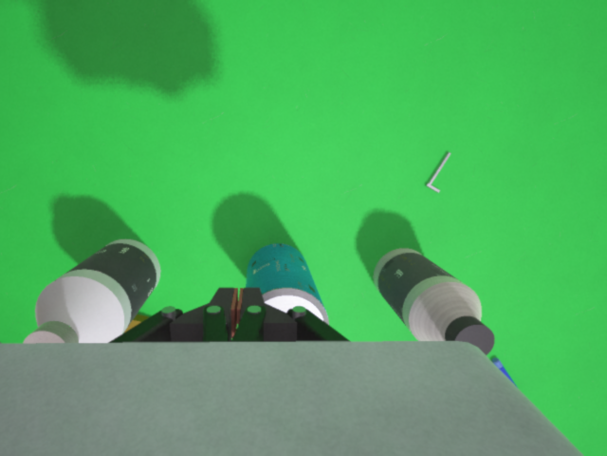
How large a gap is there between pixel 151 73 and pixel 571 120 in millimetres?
416

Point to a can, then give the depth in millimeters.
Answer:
(285, 279), 265 millimeters

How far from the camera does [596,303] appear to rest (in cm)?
43.1

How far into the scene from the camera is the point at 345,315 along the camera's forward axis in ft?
1.295

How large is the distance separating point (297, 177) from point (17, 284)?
1.059 feet

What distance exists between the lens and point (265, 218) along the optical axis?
355 mm

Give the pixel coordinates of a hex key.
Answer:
[435,174]

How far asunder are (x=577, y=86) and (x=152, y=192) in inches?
17.05

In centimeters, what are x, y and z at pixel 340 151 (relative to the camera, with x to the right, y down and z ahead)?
(3.6, -7.7, 34.8)

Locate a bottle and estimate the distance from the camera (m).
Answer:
(97, 295), 0.240 m

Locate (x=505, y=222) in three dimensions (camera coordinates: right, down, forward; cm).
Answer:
(21.3, -0.5, 39.1)

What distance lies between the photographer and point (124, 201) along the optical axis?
1.085 feet

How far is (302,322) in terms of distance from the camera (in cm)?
10.9

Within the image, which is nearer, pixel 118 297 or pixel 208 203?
pixel 118 297

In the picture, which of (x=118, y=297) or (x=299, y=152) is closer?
(x=118, y=297)

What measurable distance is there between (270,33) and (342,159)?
13.5 cm

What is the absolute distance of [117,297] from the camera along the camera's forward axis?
0.250 meters

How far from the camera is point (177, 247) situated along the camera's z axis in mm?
350

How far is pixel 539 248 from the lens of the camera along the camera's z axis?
40.4cm

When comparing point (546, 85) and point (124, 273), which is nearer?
point (124, 273)
